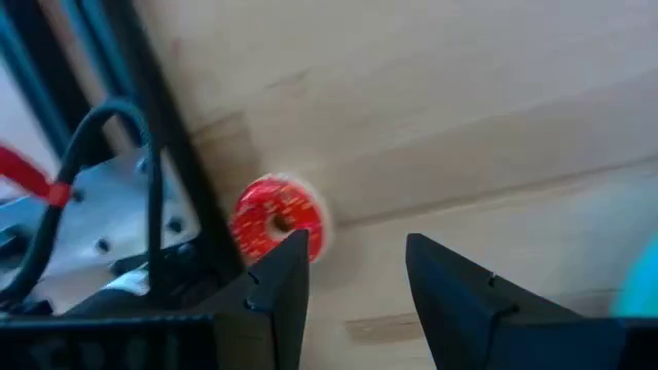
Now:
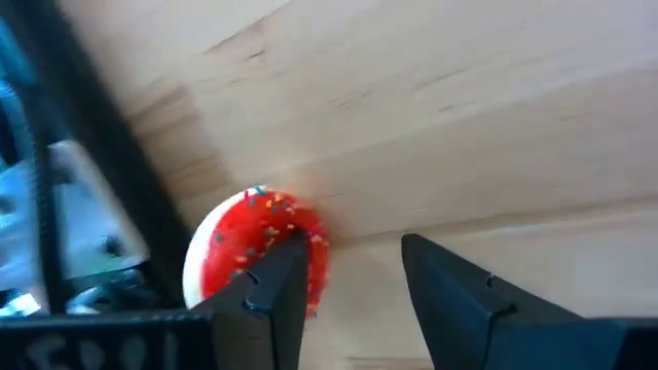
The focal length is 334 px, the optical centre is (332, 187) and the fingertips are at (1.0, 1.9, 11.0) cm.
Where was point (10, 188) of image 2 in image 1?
[89, 181]
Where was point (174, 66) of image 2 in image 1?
[233, 98]
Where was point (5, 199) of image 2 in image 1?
[81, 191]
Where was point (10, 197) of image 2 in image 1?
[85, 189]
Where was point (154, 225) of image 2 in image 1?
[204, 211]
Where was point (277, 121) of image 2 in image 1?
[304, 135]
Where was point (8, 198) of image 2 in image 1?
[83, 190]
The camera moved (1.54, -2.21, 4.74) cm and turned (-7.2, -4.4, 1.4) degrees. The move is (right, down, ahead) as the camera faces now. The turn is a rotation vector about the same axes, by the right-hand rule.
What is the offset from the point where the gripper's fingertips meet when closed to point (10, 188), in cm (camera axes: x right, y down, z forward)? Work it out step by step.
Same point in image 1: (89, 181)
Lens distortion: small
Corrected for the turn = (89, 181) rotated by (7.2, 4.4, -1.4) degrees = (124, 145)
Parallax in x = 124 - 10 = 114 px
Pixels from centre = 124 - 332 = -208 px
Depth = (focal length · move right - pixels from centre · move ahead) / parallax = (334 · 1.54 - (-208) · 4.74) / 114 = (514.36 - (-985.92)) / 114 = 1500.28 / 114 = 13.2 cm
Right of the camera ≈ -12.9 cm
Down from the camera ≈ 0.0 cm
Offset = (right, down, depth) - fingertips = (-12.9, 0.0, 13.2) - (1.0, 1.9, 11.0) = (-13.9, -1.9, 2.2) cm
Between the fingers? no
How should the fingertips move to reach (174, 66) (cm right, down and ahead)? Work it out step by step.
Same point in image 1: (233, 98)
Lens distortion: small
Corrected for the turn = (233, 98) rotated by (7.2, 4.4, -1.4) degrees = (254, 56)
Parallax in x = 254 - 174 = 80 px
Pixels from centre = 254 - 332 = -78 px
Depth = (focal length · move right - pixels from centre · move ahead) / parallax = (334 · 1.54 - (-78) · 4.74) / 80 = (514.36 - (-369.72)) / 80 = 884.08 / 80 = 11.1 cm
Right of the camera = (x - centre x) · depth / focal length = (174 - 332) · 11.1 / 334 = -5.3 cm
Down from the camera = (y - centre y) · depth / focal length = (66 - 187) · 11.1 / 334 = -4.0 cm
Offset = (right, down, depth) - fingertips = (-5.3, -4.0, 11.1) - (1.0, 1.9, 11.0) = (-6.3, -5.9, 0.1) cm
Between the fingers? no
